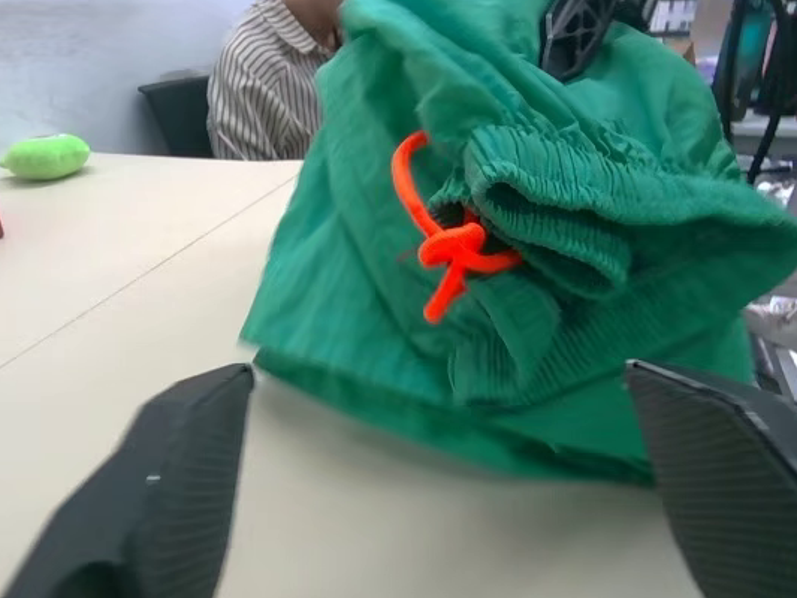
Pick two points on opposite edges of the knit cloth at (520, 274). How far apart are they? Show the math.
Physical size ≈ 17.8 cm
Opposite edges: (454, 452), (613, 25)
Size in pixels = √((613 - 454)² + (452 - 25)²) = 456 px
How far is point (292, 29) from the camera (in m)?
0.983
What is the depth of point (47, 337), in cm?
36.5
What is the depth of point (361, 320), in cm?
22.8
